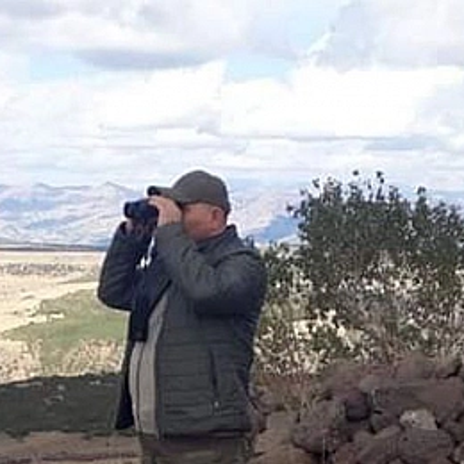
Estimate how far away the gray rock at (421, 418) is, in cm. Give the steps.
Endpoints: (399, 420), (435, 420)
Physical size ≈ 21.3 cm
Size in pixels = 435 − 399 = 36 px
Focal length ≈ 1360 px
Depth = focal length × physical size ÷ size in pixels = 1360 × 21.3 ÷ 36 = 804.7 cm
